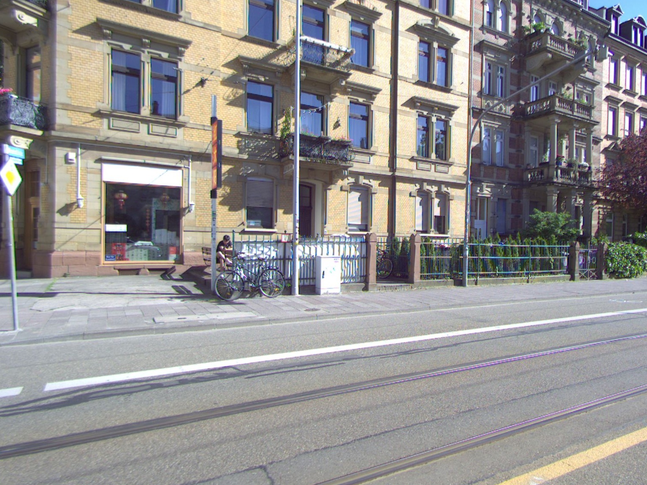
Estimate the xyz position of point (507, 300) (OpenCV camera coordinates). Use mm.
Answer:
(4818, 1472, 10672)

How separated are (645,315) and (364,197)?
1258 cm

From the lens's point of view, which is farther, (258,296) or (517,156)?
(517,156)

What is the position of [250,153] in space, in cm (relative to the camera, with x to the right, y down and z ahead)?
(-282, -332, 1653)

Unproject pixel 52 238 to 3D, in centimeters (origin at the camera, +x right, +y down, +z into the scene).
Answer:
(-848, -11, 1376)

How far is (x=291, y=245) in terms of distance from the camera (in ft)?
35.7

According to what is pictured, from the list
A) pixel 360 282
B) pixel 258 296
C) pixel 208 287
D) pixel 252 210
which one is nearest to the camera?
pixel 258 296

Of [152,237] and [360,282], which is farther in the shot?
[152,237]

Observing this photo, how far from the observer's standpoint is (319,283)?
1111 centimetres

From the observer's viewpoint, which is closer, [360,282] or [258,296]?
[258,296]

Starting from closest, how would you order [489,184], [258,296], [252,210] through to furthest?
[258,296]
[252,210]
[489,184]

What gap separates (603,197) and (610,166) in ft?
11.4

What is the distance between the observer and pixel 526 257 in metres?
15.8

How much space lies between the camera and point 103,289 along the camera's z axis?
1074cm

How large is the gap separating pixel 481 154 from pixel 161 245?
56.3 feet

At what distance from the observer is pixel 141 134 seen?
1481 centimetres

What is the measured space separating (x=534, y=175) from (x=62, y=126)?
22.2 m

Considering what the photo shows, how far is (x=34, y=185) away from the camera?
1500cm

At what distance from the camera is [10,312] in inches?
312

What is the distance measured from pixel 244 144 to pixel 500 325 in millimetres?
12281

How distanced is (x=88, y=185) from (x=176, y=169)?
9.07 ft

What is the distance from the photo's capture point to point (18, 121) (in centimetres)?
1339

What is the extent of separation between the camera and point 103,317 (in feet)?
24.8
